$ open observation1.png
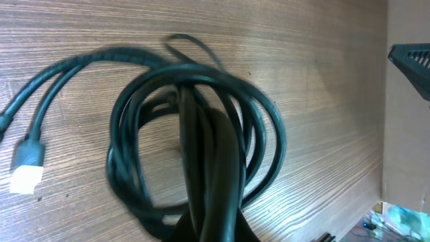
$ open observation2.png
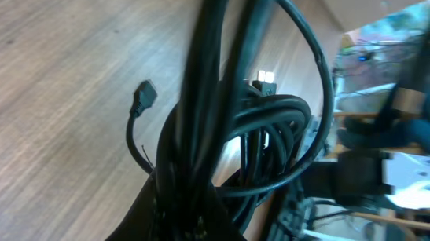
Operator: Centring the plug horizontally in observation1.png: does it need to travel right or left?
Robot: right
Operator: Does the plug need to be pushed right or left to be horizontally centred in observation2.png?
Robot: right
